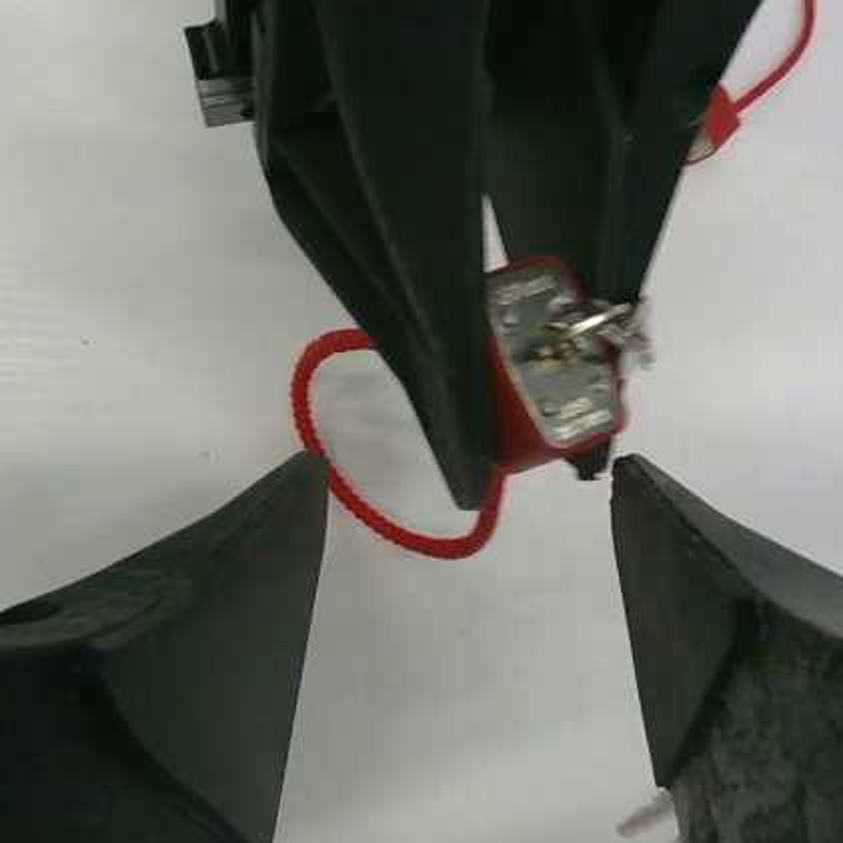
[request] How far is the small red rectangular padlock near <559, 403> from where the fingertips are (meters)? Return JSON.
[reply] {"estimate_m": 0.029}
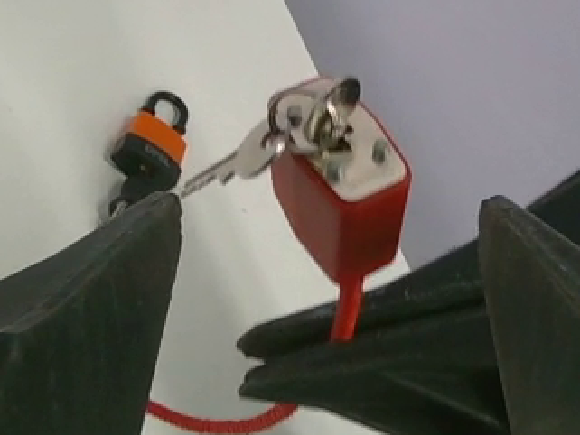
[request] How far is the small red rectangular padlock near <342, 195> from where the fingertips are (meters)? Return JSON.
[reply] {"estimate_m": 0.009}
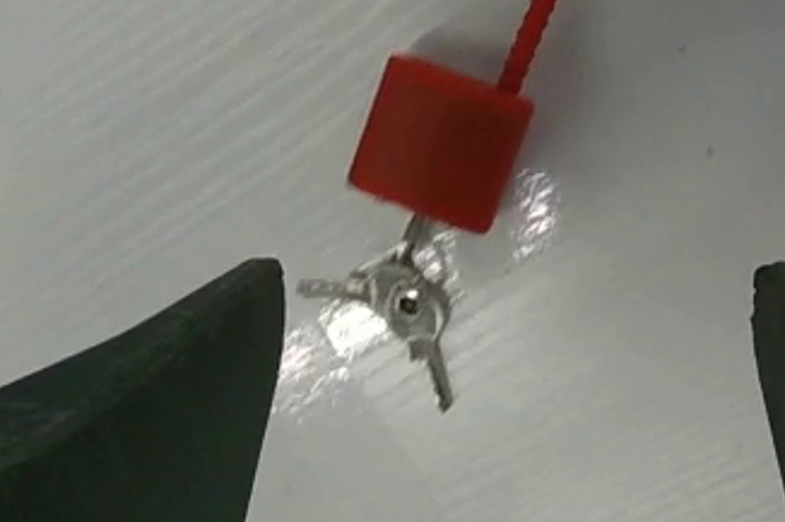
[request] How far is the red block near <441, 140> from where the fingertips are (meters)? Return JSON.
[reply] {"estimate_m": 0.060}
